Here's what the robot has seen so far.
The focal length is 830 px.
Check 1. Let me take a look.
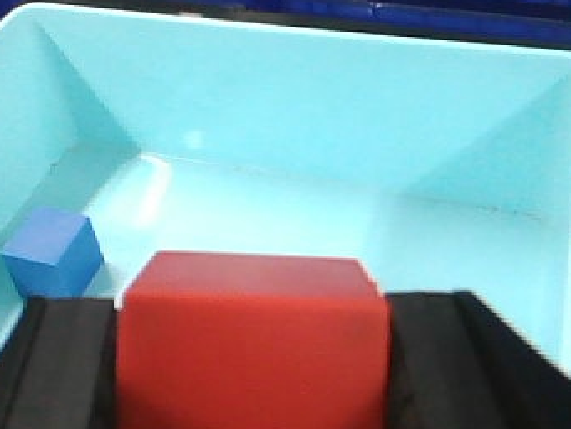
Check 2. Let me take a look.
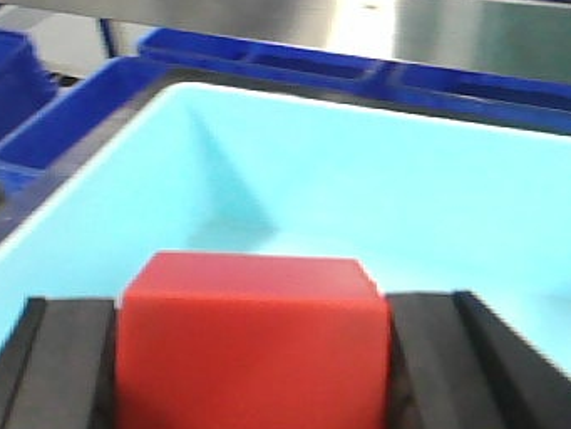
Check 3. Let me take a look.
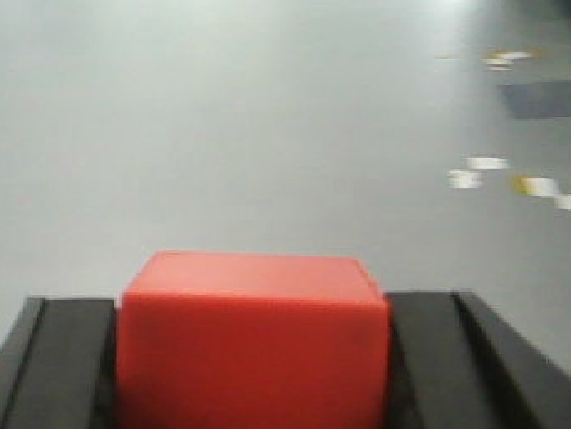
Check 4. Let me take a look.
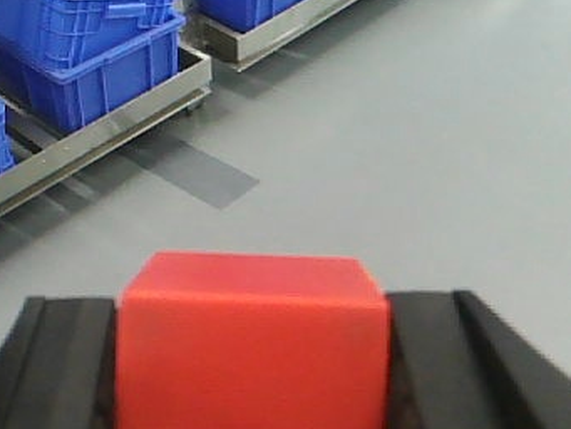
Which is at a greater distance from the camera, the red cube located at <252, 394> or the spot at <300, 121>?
the spot at <300, 121>
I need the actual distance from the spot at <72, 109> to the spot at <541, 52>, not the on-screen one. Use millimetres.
1257 millimeters
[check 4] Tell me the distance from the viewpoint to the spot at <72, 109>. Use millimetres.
1757 millimeters
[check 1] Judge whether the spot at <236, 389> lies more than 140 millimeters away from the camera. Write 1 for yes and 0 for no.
0
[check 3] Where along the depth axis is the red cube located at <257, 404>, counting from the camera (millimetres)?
102 millimeters
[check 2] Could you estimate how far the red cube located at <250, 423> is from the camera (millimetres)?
104 millimeters
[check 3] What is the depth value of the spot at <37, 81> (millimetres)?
2367 millimeters
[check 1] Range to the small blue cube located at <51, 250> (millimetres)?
416 millimeters
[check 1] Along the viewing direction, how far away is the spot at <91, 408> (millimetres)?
87 millimeters
